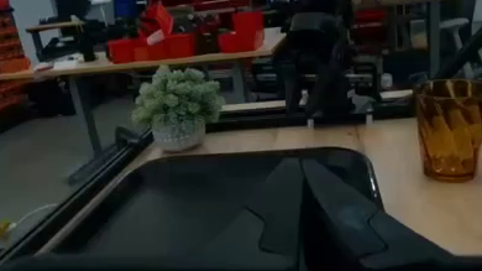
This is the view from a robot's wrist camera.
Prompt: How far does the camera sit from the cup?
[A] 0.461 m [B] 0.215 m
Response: [A] 0.461 m

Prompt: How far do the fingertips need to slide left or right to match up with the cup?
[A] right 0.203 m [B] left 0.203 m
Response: [A] right 0.203 m

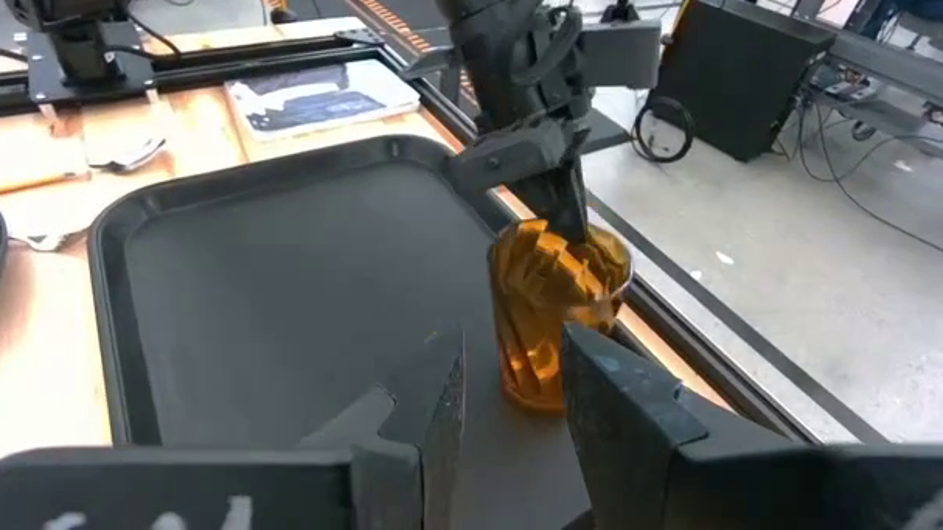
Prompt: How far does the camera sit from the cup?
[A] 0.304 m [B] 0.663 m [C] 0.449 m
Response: [A] 0.304 m

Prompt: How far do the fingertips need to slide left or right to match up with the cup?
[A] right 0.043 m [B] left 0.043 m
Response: [A] right 0.043 m

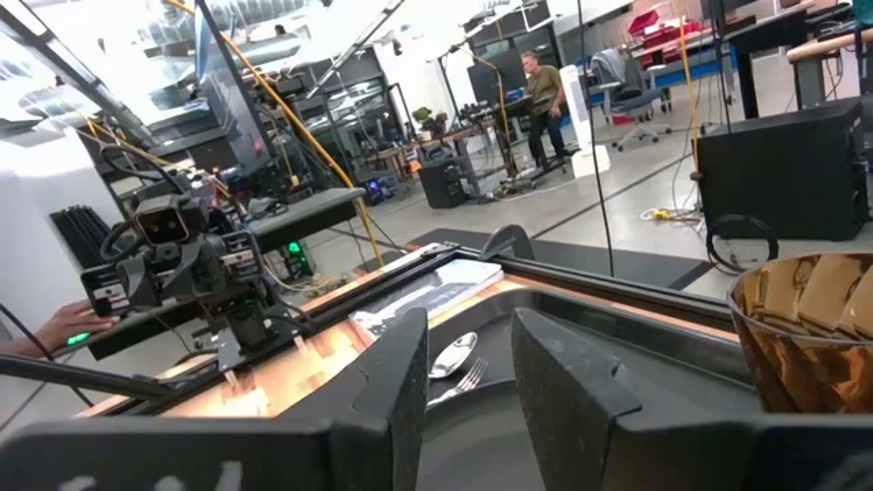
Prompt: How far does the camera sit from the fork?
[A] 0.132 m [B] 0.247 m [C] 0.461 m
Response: [C] 0.461 m

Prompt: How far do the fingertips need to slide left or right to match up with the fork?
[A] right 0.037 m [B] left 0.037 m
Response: [A] right 0.037 m

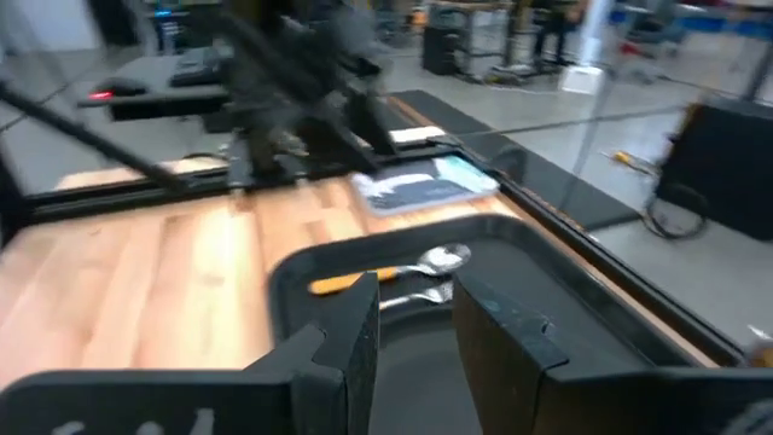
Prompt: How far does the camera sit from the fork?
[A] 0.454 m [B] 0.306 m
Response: [A] 0.454 m

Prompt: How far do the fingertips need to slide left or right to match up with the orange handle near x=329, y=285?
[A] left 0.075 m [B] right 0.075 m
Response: [A] left 0.075 m

